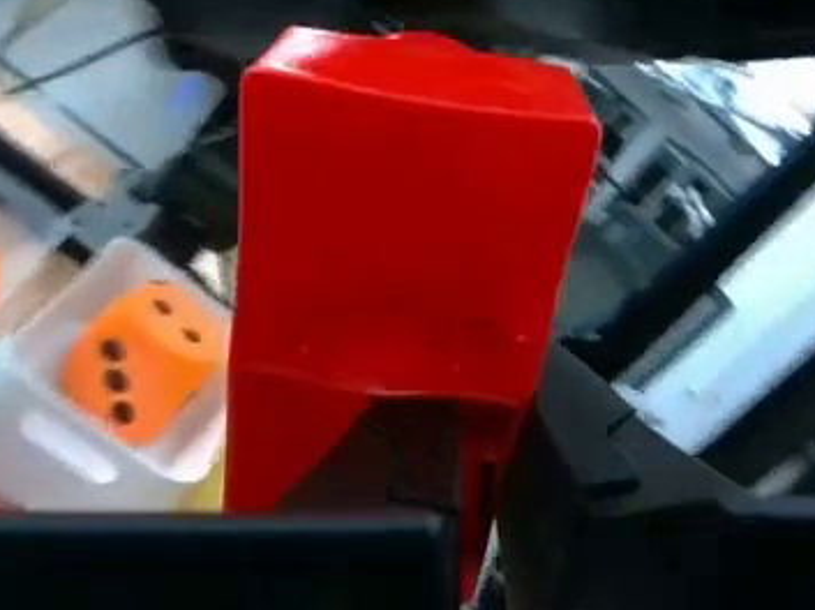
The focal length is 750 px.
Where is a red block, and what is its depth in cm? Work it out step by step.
Position in the image: (409, 262)
Edges: (238, 261), (551, 340)
Apparent size = √((551 − 238)² + (340 − 261)²) = 323 px
Actual size ≈ 3.2 cm
Depth = focal length × actual size / apparent size = 750 × 3.2 / 323 = 7.4 cm
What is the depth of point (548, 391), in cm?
8.0
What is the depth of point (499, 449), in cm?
7.9
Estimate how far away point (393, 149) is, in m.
0.066
